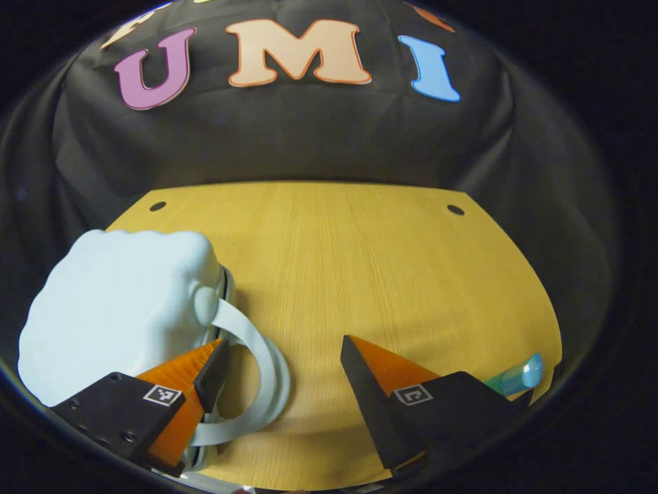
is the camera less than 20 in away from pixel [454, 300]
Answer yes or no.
Yes
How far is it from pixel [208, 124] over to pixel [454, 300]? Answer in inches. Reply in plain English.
It's about 27.7 in.
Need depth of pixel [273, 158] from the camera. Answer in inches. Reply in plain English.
Estimated at 21.4 in.
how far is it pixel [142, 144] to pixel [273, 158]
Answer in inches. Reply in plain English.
Roughly 16.8 in.
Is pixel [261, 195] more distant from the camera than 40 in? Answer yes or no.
No
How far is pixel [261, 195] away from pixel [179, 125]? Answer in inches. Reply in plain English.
Just about 13.6 in.
